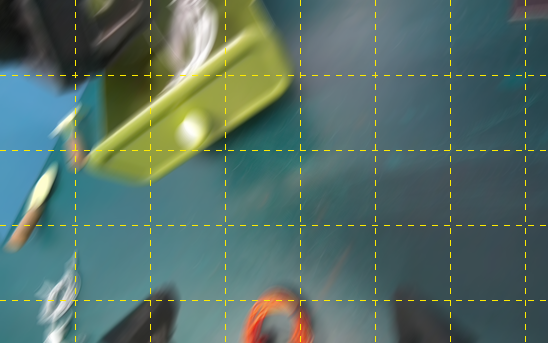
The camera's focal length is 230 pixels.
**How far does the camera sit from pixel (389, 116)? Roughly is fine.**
24 cm

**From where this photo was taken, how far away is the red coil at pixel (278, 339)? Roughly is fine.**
21 cm

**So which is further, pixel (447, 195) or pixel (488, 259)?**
pixel (447, 195)

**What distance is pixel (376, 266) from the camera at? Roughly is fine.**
20 cm

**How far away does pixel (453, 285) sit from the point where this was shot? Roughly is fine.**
17 cm

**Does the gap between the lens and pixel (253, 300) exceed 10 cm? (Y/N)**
Y

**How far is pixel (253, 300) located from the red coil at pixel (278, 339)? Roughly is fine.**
4 cm

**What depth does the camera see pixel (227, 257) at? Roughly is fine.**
26 cm

